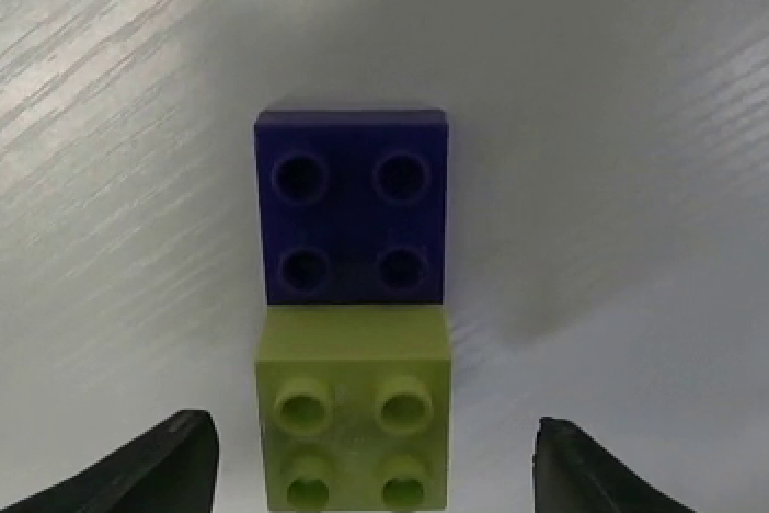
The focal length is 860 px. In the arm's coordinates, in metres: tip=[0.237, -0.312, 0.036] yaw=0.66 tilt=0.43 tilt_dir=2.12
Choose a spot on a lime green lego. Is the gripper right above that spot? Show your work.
Lime green lego: pixel (351, 375)
Where the gripper would land: (363, 435)
Gap right in the picture ≈ -0.002 m
Gap up in the picture ≈ 0.015 m
Picture right, in the arm's axes = (cos(yaw), sin(yaw)) = (cos(0.66), sin(0.66)) = (0.790, 0.613)
Picture up, in the arm's axes = (-sin(yaw), cos(yaw)) = (-0.613, 0.790)
Move = gap right × picture right + gap up × picture up = -0.002 × (0.790, 0.613) + 0.015 × (-0.613, 0.790) = (-0.011, 0.011) m
Target = tip + move = (0.237, -0.312) + (-0.011, 0.011) = (0.226, -0.301) m
Distance to move = √((-0.011)² + 0.011²) = 0.016 m
Lined up (within 0.02 m)? 0.016 < 0.02, so yes
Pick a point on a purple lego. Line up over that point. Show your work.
Purple lego: pixel (351, 183)
Where the gripper would land: (363, 435)
Gap right in the picture ≈ -0.002 m
Gap up in the picture ≈ 0.042 m
Picture right, in the arm's axes = (cos(yaw), sin(yaw)) = (cos(0.66), sin(0.66)) = (0.790, 0.613)
Picture up, in the arm's axes = (-sin(yaw), cos(yaw)) = (-0.613, 0.790)
Move = gap right × picture right + gap up × picture up = -0.002 × (0.790, 0.613) + 0.042 × (-0.613, 0.790) = (-0.027, 0.032) m
Target = tip + move = (0.237, -0.312) + (-0.027, 0.032) = (0.210, -0.280) m
Distance to move = √((-0.027)² + 0.032²) = 0.042 m
Lined up already (within 0.02 m)? 0.042 ≥ 0.02, so no
